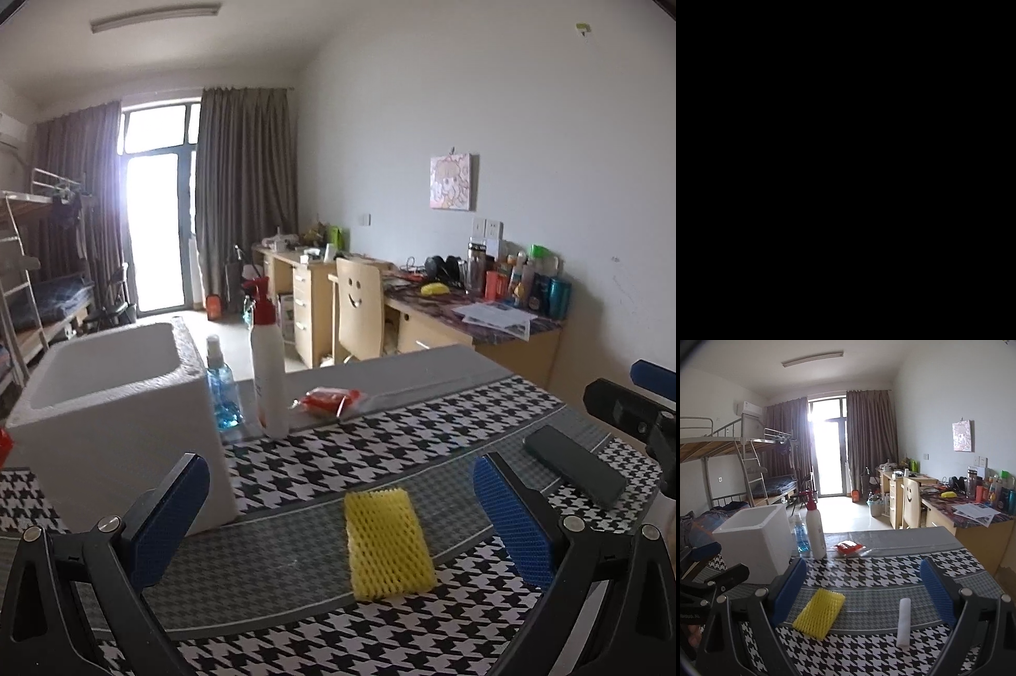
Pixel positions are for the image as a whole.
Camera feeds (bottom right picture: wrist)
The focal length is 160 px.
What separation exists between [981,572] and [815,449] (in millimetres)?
4068

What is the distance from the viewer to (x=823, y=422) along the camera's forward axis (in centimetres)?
360.2

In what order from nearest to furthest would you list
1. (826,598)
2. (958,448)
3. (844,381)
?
(826,598) < (958,448) < (844,381)

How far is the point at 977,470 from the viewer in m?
0.83

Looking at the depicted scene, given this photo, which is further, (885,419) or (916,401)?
(885,419)

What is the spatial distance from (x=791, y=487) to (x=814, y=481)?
0.68 meters

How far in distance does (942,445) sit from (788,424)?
356.3 centimetres

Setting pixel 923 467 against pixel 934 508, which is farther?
pixel 923 467

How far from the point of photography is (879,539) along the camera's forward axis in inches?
20.87

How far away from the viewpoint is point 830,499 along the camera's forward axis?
3.89m

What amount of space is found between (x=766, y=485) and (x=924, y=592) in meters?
3.67

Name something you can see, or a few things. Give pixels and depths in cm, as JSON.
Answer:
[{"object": "white foam roll", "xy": [903, 622], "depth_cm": 21.5}]

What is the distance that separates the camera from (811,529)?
417 millimetres

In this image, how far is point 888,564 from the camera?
397 millimetres

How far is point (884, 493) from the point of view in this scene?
267.3 cm

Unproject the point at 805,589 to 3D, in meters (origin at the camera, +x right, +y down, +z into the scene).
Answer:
(-0.105, 0.191, 0.330)

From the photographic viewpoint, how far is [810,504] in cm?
41.8

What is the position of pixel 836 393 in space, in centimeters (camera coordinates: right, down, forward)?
(-36.9, -287.1, 323.2)
